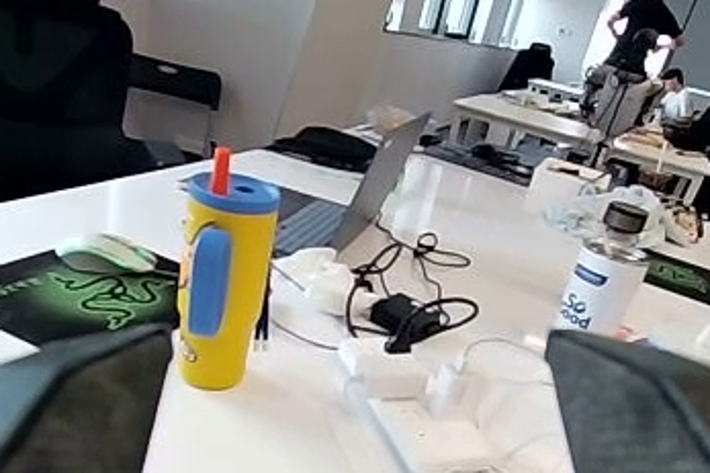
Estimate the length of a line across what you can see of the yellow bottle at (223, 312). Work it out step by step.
Real size ≈ 21.4 cm
Opposite edges: (217, 390), (234, 176)
Apparent size = √((234 - 217)² + (390 - 176)²) = 215 px
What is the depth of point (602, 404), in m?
0.08
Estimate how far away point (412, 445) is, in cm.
59.1
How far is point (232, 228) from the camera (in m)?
0.54
